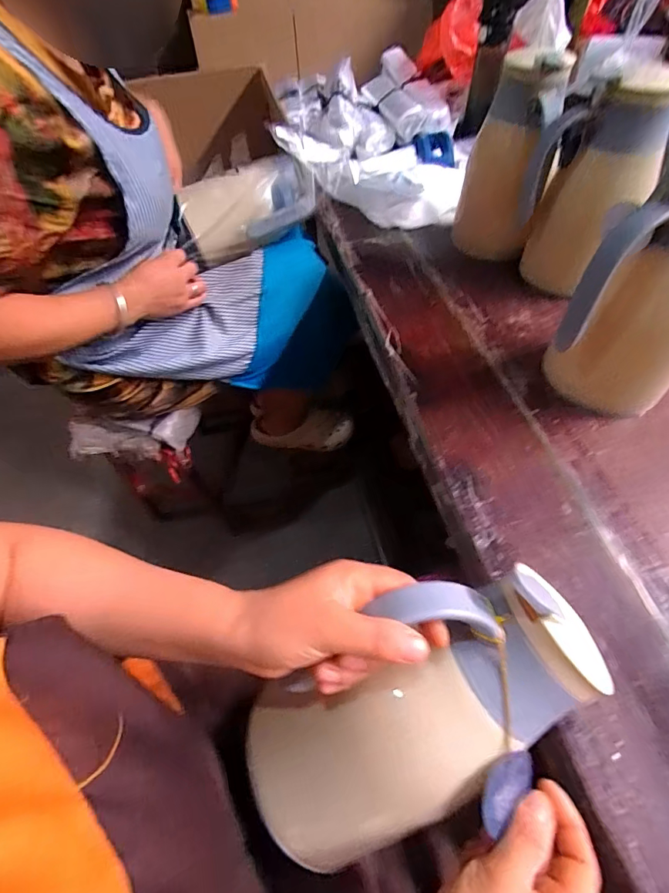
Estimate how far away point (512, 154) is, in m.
0.56
